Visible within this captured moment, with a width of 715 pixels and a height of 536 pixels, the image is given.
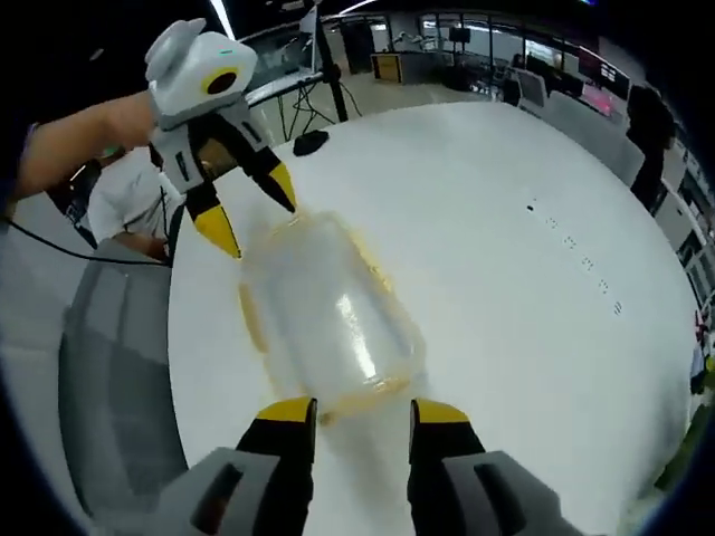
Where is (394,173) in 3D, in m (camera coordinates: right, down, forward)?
(0.059, -0.184, 0.357)

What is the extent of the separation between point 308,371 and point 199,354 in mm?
160

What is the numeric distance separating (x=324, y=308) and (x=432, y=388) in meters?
0.138

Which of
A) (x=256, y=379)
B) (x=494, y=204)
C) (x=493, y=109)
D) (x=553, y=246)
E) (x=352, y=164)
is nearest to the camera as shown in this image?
(x=256, y=379)

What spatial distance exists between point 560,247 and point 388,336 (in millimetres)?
276

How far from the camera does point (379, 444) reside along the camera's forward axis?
17.4 centimetres

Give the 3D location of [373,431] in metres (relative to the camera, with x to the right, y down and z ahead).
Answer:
(0.013, 0.132, 0.181)

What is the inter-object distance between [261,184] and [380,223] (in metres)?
0.162

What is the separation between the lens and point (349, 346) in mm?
226

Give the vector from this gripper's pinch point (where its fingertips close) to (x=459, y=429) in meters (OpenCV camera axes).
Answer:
(0.028, 0.002, -0.054)

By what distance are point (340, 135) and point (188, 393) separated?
0.581 m

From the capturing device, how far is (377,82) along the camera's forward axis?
2889mm

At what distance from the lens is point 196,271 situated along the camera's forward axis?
321 mm

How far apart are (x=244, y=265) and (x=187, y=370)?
17.0 cm

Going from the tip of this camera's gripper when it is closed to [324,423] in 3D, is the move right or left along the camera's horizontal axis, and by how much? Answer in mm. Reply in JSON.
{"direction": "left", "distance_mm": 44}

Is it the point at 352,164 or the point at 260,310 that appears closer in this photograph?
the point at 260,310

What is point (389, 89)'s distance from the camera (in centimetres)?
260.2

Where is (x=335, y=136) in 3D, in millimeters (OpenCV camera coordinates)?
(-56, -349, 476)

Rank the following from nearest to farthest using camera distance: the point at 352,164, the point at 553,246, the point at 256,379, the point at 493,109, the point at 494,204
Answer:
1. the point at 256,379
2. the point at 553,246
3. the point at 494,204
4. the point at 352,164
5. the point at 493,109

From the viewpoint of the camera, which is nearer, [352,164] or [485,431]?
[485,431]

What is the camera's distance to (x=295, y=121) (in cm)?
176.3

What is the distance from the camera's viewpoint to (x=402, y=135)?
1.422 ft

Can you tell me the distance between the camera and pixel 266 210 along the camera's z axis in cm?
36.1

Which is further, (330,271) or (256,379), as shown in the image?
(330,271)

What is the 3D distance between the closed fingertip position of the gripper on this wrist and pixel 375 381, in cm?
8.4

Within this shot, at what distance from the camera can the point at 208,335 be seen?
0.257 meters

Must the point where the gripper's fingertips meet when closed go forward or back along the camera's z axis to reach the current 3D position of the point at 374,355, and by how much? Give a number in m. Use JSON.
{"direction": "forward", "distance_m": 0.090}
